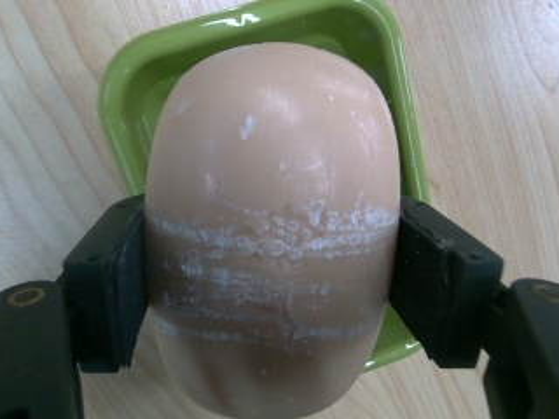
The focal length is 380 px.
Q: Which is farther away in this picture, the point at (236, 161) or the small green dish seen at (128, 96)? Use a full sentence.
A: Of the point at (236, 161) and the small green dish seen at (128, 96), the one with the larger depth is the small green dish seen at (128, 96).
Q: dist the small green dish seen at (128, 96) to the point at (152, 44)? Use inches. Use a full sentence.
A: The estimated distance from the point at (152, 44) to the small green dish seen at (128, 96) is 0.6 in.
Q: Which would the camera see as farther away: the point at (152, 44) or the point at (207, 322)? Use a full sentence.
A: Between the point at (152, 44) and the point at (207, 322), the one lying at greater depth is the point at (152, 44).
